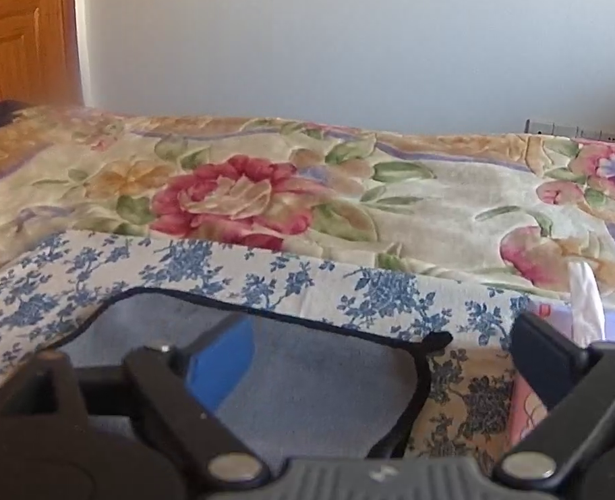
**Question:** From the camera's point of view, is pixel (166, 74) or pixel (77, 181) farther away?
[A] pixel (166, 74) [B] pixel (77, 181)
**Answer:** A

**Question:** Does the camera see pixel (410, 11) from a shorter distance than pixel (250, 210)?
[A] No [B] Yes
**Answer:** A

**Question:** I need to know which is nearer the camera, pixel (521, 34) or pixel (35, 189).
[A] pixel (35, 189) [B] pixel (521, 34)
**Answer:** A

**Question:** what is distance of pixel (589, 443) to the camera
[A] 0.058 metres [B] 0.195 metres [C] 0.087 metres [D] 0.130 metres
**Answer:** A

